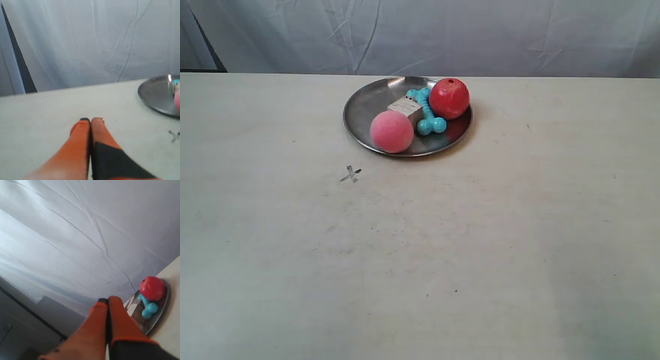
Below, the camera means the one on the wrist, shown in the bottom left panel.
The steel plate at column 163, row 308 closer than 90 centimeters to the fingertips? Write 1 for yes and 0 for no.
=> 1
